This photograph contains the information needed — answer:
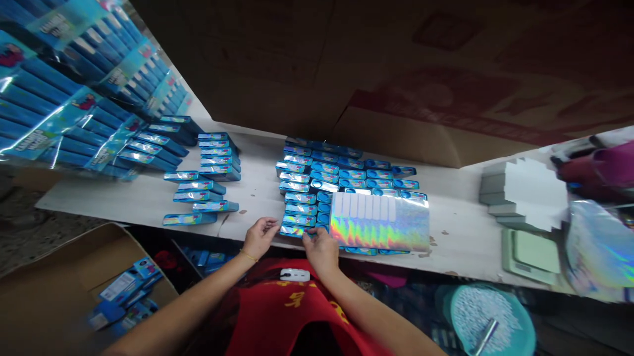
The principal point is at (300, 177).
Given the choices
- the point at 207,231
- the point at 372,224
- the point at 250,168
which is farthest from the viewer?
the point at 250,168

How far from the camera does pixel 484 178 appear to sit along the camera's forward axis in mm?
622

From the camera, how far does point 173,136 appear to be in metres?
0.473

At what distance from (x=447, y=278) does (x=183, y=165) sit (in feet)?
4.326

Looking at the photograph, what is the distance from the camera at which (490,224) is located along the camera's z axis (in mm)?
551

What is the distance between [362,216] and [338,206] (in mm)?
68

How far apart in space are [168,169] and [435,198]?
2.983 ft

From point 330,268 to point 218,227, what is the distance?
13.38 inches

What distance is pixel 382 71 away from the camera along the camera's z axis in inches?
10.79

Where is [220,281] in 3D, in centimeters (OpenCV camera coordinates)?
(-13.5, 23.4, 26.2)

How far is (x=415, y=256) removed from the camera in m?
0.478

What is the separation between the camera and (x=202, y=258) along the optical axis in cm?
73.5

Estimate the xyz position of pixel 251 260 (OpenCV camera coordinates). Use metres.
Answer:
(-0.096, 0.218, 0.305)

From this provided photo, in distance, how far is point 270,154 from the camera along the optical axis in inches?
22.31

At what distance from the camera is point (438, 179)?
594 millimetres

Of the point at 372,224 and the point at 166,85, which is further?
the point at 166,85

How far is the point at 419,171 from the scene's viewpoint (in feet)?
1.937

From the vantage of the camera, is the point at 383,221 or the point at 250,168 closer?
the point at 383,221

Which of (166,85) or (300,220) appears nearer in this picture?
(300,220)

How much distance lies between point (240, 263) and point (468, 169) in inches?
35.23

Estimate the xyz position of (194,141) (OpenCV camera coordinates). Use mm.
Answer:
(-354, -162, 518)

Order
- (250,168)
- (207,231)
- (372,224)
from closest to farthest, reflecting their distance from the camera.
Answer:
1. (372,224)
2. (207,231)
3. (250,168)

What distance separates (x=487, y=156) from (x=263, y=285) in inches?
35.66
